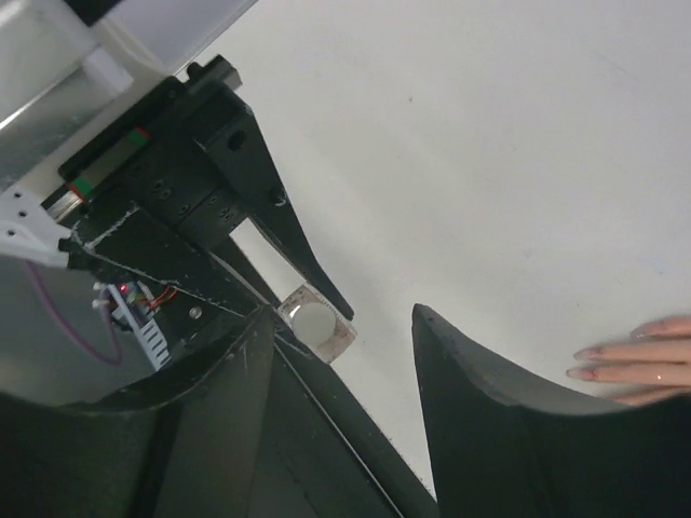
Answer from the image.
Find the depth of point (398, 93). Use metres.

0.504

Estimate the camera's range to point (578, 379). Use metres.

0.382

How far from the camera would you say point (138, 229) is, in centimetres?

13.8

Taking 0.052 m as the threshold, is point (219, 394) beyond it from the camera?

Yes

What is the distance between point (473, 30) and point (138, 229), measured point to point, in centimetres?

49.9

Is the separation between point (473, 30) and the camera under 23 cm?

No

